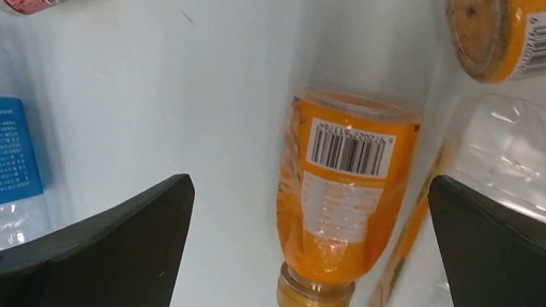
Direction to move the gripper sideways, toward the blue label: left.
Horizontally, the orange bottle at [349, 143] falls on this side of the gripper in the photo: right
